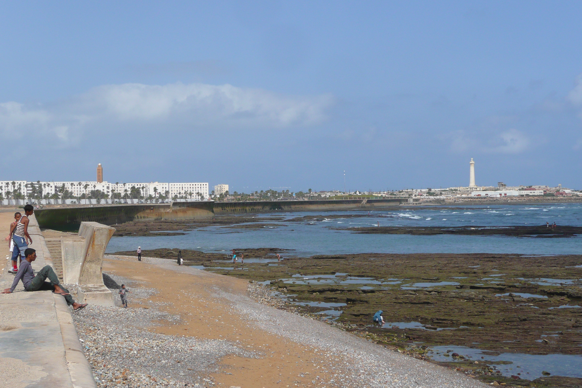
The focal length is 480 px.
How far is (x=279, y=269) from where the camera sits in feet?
98.8

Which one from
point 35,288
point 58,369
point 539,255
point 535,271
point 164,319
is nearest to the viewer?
point 58,369

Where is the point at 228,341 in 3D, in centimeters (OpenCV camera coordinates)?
(-157, 371, 1206)

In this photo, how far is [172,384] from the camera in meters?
7.84

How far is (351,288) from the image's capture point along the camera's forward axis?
22.5 meters

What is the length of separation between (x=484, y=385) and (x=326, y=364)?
3.58 metres

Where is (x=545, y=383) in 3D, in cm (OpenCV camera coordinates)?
(588, 437, 1111)

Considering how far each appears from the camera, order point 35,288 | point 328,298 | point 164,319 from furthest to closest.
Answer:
point 328,298 > point 164,319 > point 35,288

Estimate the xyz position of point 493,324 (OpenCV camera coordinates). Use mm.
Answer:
(6705, 4306, 15914)

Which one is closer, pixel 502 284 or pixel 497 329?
pixel 497 329

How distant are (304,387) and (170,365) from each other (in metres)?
2.67

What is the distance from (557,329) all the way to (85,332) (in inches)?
544

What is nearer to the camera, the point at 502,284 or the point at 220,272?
the point at 502,284

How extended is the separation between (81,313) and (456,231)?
55779 millimetres

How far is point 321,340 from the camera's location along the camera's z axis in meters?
13.2

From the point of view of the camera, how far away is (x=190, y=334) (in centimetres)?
1249

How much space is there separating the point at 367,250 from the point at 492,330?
87.9 ft

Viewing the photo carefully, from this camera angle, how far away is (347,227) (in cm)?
7338

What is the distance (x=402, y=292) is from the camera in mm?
21391

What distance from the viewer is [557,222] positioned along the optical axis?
7812 cm

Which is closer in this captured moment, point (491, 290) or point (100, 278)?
point (100, 278)

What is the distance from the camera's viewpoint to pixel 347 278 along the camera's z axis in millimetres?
26125

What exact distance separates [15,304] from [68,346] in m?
3.15
